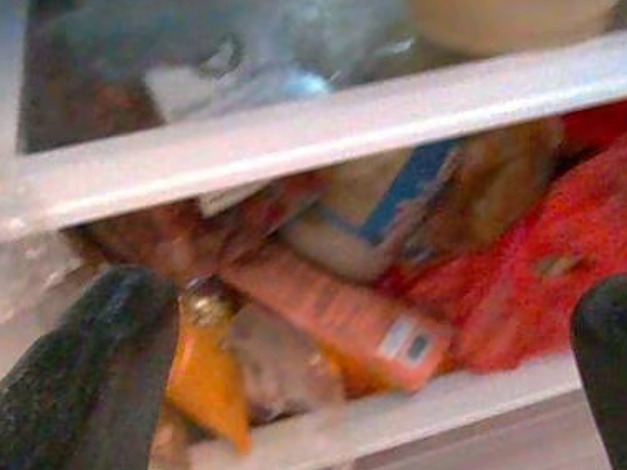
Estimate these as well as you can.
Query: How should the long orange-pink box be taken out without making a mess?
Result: Grip it gently and ease it out slowly, since other packages are packed tightly around it.
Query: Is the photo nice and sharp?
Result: No, it is blurry and grainy, so fine print can't be read.
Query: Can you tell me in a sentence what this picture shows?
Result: Two dark gripper fingers reach toward what looks like a cluttered fridge or freezer, with packages and bags crammed beneath a white-edged shelf.
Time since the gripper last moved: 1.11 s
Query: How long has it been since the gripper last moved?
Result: 1.11 seconds
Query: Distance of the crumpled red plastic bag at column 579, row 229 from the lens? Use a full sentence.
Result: Along the camera's viewing axis, the crumpled red plastic bag at column 579, row 229 is 37.8 cm out.
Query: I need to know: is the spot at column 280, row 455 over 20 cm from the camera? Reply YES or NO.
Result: YES
